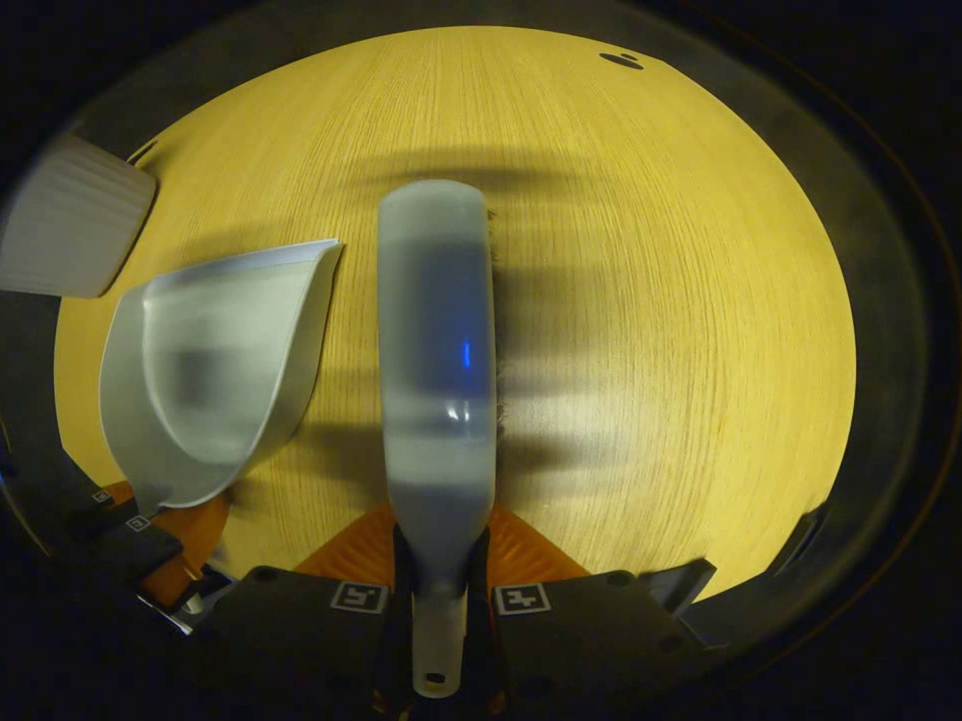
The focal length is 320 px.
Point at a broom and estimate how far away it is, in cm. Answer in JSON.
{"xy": [438, 361], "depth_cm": 9.8}
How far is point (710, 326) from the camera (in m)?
0.122
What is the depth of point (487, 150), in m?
0.143
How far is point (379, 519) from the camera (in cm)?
11.3
